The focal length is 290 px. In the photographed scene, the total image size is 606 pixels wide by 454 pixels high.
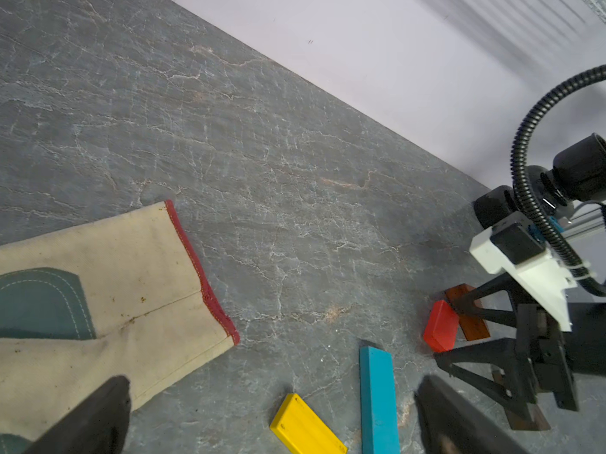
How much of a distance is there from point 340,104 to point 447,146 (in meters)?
0.248

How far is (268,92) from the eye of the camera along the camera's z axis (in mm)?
421

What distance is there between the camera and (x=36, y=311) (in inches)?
6.69

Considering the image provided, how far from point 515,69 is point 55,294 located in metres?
0.679

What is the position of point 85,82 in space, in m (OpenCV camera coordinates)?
(-0.219, -0.136, 0.268)

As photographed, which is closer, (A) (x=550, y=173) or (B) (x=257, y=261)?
(B) (x=257, y=261)

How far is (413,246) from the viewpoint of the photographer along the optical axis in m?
0.439

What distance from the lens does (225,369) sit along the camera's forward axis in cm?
22.9

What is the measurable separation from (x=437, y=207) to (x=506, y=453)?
0.497 meters

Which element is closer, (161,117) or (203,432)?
(203,432)

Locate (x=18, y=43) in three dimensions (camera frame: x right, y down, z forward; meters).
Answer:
(-0.271, -0.164, 0.247)

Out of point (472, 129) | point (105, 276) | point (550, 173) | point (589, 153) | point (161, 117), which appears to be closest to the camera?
point (105, 276)

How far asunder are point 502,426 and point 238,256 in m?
0.359

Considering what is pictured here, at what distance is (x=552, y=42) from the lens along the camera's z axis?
50.1 centimetres

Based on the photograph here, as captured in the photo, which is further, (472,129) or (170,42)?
(472,129)

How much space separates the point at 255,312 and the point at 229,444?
94mm

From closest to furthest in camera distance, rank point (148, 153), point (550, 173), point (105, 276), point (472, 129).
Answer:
point (105, 276)
point (148, 153)
point (550, 173)
point (472, 129)

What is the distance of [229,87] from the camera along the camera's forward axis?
1.250ft

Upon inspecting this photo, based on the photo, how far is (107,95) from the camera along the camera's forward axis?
0.276 m

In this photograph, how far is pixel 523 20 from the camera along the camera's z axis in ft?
1.562

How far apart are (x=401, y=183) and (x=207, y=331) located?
39.2 cm

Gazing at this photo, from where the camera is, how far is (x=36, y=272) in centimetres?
17.8

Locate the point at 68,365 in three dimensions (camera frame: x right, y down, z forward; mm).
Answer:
(-142, 79, 161)
